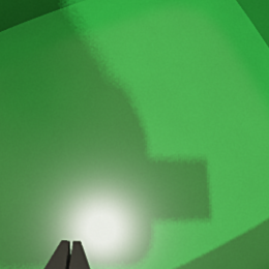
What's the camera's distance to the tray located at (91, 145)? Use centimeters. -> 11.7 cm
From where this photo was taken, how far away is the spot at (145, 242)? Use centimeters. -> 10.8 cm
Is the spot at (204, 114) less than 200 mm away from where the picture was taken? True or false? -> true
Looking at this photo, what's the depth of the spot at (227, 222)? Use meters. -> 0.112 m
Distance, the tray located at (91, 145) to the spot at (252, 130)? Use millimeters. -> 62 mm
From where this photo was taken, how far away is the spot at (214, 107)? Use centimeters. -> 12.5 cm
